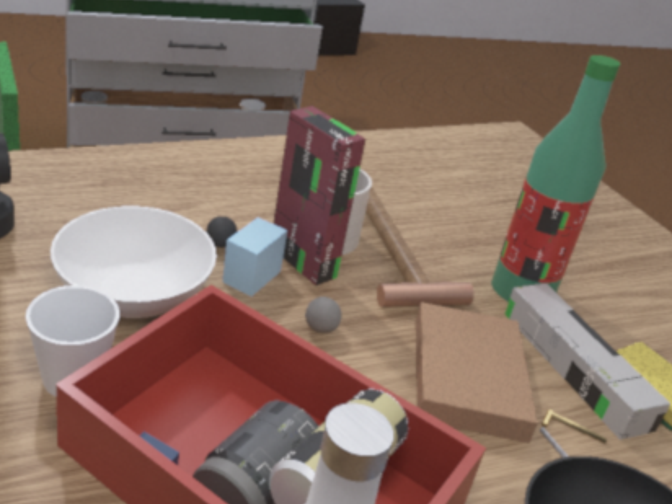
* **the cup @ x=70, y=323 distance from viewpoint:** 762 mm
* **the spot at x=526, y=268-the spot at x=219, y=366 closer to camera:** the spot at x=219, y=366
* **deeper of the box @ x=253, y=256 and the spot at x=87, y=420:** the box @ x=253, y=256
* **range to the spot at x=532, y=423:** 791 mm
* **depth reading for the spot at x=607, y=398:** 842 mm
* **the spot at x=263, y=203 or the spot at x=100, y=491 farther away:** the spot at x=263, y=203
